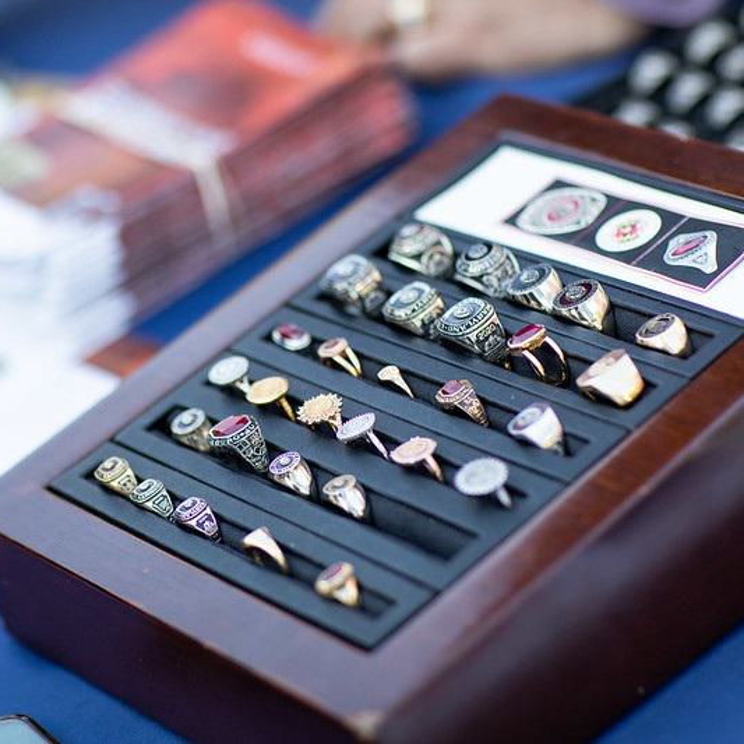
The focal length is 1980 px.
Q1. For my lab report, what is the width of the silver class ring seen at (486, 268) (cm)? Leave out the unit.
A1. 2.2

